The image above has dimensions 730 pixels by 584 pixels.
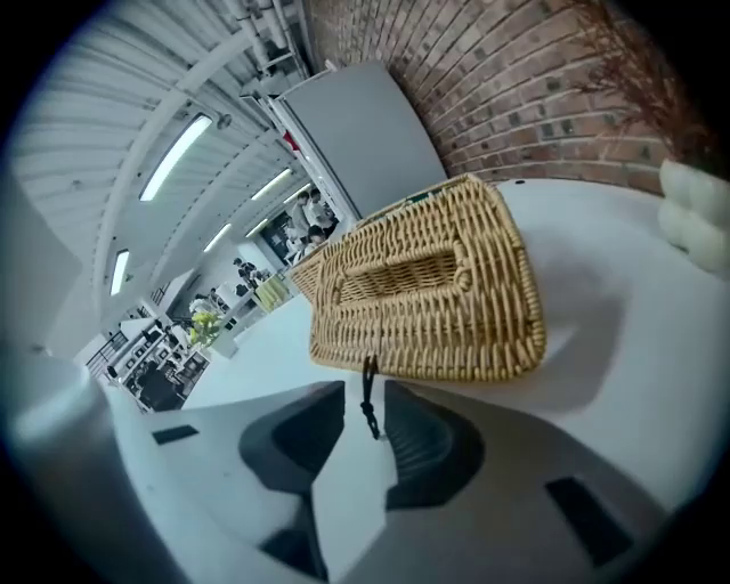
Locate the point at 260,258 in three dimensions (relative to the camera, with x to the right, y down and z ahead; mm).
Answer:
(-3061, -1065, 4464)

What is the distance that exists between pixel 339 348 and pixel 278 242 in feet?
17.173

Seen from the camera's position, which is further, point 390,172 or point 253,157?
point 253,157

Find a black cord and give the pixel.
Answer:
[367, 403]

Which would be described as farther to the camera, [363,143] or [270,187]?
[270,187]

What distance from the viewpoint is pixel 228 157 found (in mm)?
2012

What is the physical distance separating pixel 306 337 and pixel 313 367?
0.086m

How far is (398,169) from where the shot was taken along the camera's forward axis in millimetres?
681

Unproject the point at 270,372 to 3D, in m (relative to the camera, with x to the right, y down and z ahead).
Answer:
(-0.160, 0.129, 0.253)

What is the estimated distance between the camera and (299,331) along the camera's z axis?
316 mm

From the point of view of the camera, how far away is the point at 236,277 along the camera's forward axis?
4583 millimetres

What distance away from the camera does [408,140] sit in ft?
2.043

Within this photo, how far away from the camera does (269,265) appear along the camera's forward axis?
4636 millimetres

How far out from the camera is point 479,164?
1.794ft

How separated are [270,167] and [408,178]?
4366 mm

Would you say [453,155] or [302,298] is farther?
[453,155]

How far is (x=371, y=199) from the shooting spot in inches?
28.77

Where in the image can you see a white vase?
(696, 218)
